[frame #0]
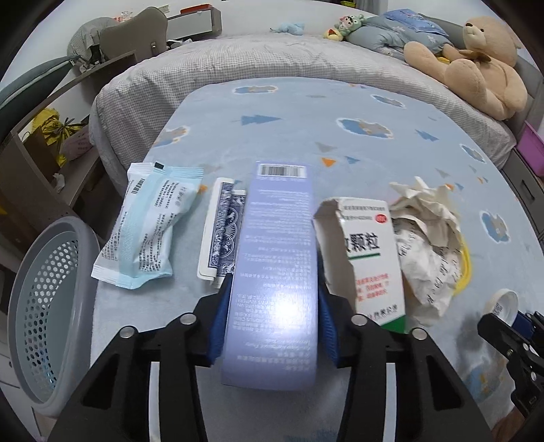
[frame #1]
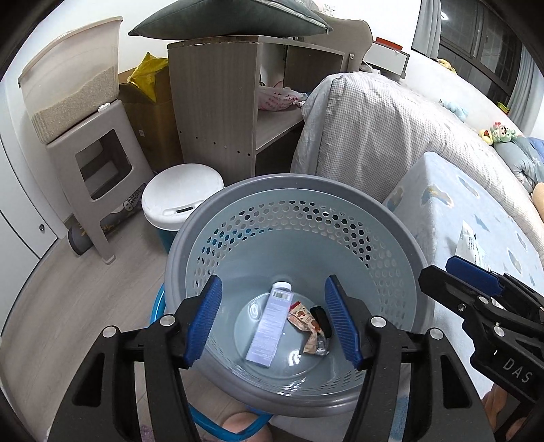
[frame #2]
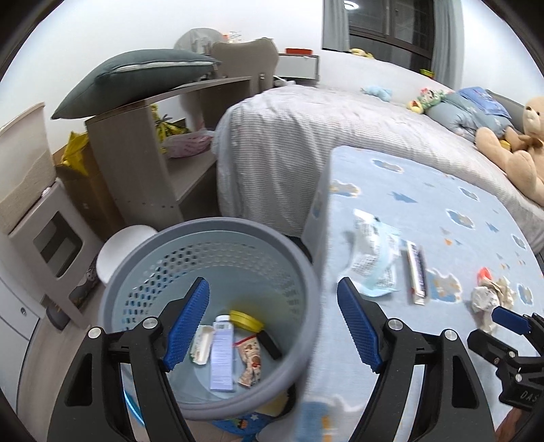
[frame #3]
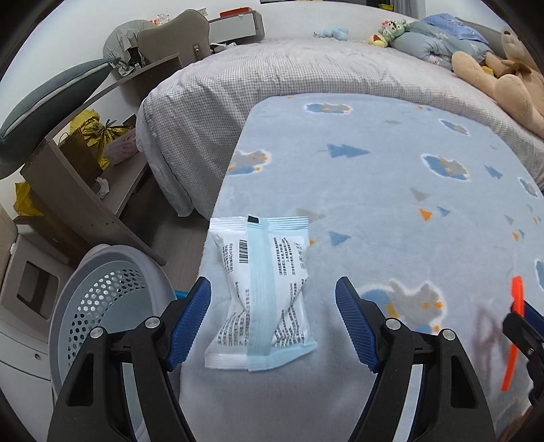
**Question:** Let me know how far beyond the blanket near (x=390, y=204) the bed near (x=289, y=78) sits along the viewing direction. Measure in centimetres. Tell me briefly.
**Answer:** Close to 16.9cm.

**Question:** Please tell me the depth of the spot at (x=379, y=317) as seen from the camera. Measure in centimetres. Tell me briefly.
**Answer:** About 7.7cm.

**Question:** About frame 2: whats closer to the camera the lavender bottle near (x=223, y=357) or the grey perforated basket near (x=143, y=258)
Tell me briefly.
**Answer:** It looks like the grey perforated basket is nearer.

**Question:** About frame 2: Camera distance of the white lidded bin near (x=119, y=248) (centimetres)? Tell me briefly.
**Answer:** Looks like 54.6cm.

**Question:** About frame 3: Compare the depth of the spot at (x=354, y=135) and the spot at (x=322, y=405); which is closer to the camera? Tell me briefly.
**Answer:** The spot at (x=322, y=405) is the nearer one.

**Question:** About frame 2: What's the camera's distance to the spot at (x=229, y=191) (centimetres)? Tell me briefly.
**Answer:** Somewhere near 71.0cm.

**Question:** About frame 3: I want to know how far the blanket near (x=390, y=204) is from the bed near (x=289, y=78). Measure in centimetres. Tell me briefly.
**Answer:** It comes to 35.2cm.

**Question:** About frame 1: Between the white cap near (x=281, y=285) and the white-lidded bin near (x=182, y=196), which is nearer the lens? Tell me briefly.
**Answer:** The closer one is the white cap.

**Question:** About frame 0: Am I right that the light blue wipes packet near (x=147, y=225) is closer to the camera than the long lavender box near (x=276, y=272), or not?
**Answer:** No.

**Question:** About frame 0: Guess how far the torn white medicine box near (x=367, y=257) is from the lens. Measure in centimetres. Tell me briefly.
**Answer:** It's 9.5cm away.

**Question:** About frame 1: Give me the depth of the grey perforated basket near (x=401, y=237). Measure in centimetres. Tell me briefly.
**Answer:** Maybe 21.6cm.

